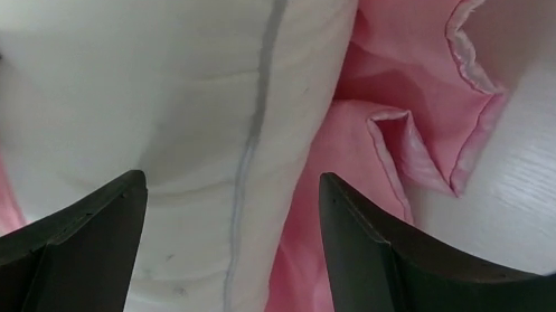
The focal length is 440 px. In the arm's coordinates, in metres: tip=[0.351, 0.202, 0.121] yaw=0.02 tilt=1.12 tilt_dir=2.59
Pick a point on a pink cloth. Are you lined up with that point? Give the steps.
Pink cloth: pixel (413, 112)
Going straight down, the gripper lands at: (435, 125)
Gap right in the image ≈ -0.012 m
Gap up in the image ≈ 0.002 m
Image right, in the arm's axes = (cos(yaw), sin(yaw)) = (cos(0.02), sin(0.02)) = (1.000, 0.020)
Image up, in the arm's axes = (-sin(yaw), cos(yaw)) = (-0.020, 1.000)
Move = gap right * image right + gap up * image up = -0.012 * (1.000, 0.020) + 0.002 * (-0.020, 1.000) = (-0.012, 0.002) m
New position = tip + move = (0.351, 0.202) + (-0.012, 0.002) = (0.339, 0.204) m
Distance to move = sqrt((-0.012)^2 + 0.002^2) = 0.012 m
Lined up (within 0.02 m)? 0.012 < 0.02, so yes
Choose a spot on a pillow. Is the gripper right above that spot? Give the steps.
Pillow: pixel (165, 3)
Going straight down, the gripper lands at: (435, 125)
Gap right in the image ≈ -0.011 m
Gap up in the image ≈ 0.057 m
Image right, in the arm's axes = (cos(yaw), sin(yaw)) = (cos(0.02), sin(0.02)) = (1.000, 0.020)
Image up, in the arm's axes = (-sin(yaw), cos(yaw)) = (-0.020, 1.000)
Move = gap right * image right + gap up * image up = -0.011 * (1.000, 0.020) + 0.057 * (-0.020, 1.000) = (-0.012, 0.057) m
New position = tip + move = (0.351, 0.202) + (-0.012, 0.057) = (0.339, 0.259) m
Distance to move = sqrt((-0.012)^2 + 0.057^2) = 0.058 m
Lined up (within 0.02 m)? 0.058 >= 0.02, so no
